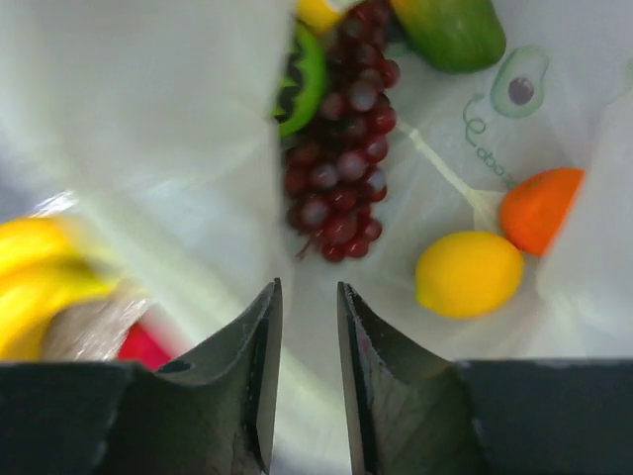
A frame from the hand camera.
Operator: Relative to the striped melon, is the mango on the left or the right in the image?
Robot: right
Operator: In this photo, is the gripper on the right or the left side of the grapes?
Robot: left
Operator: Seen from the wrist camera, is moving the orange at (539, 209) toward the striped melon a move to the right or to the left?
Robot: left
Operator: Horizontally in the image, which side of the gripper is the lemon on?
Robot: right
